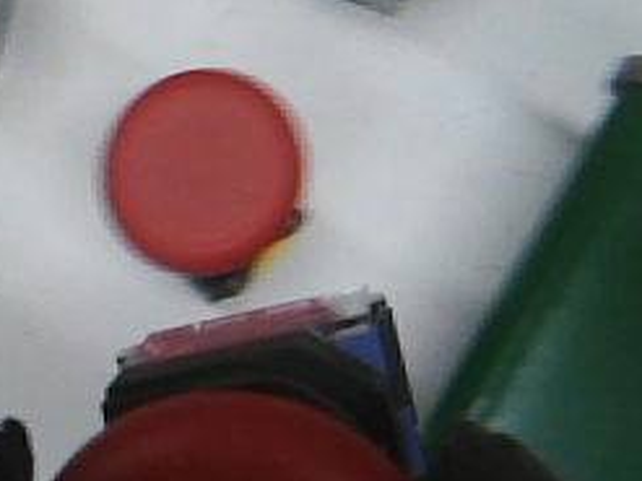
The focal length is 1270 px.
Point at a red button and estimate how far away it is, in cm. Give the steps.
Pixel: (206, 165)
Edges: (205, 71), (205, 274)
Size in pixels = 274 - 71 = 203 px
Real size: about 3.8 cm
Depth = focal length * real size / size in pixels = 1270 * 3.8 / 203 = 23.8 cm
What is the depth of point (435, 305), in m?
0.310
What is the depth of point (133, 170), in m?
0.235
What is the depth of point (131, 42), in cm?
31.4
